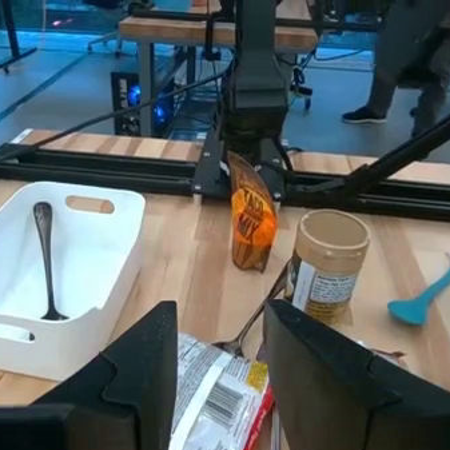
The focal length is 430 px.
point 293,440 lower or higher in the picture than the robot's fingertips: lower
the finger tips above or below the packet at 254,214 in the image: below
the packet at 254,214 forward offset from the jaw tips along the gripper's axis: 346 millimetres
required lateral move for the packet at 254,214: right
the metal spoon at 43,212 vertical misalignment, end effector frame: down by 75 millimetres
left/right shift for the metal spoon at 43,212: left by 170 millimetres
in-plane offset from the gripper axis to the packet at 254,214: right by 60 millimetres and down by 71 millimetres
